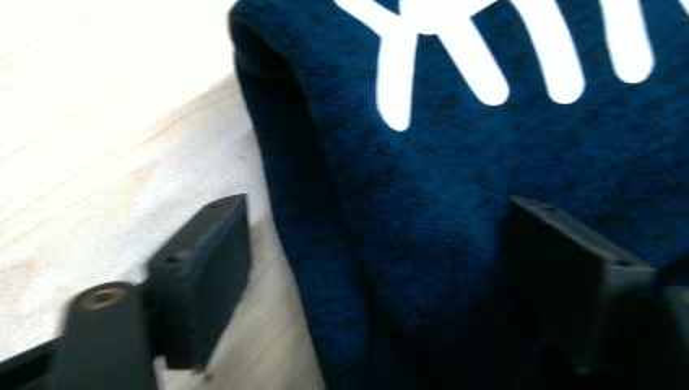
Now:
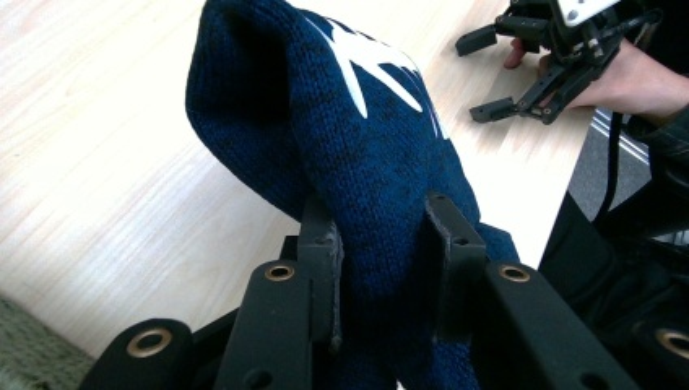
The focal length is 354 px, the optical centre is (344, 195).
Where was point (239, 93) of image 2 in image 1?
moved
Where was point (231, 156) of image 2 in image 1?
moved
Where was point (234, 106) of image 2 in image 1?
moved
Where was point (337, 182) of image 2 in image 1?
moved
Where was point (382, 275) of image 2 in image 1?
moved
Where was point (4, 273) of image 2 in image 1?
out of view
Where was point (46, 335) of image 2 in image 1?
out of view
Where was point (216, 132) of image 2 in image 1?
moved
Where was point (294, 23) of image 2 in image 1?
moved
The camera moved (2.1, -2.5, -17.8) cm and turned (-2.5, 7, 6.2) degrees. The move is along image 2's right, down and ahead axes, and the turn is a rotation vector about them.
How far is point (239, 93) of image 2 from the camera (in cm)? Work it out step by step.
In image 1: it moved, so can't triangulate
Depth by eye ≈ 10.3 cm
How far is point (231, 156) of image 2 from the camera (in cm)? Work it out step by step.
In image 1: it moved, so can't triangulate
Depth by eye ≈ 10.9 cm
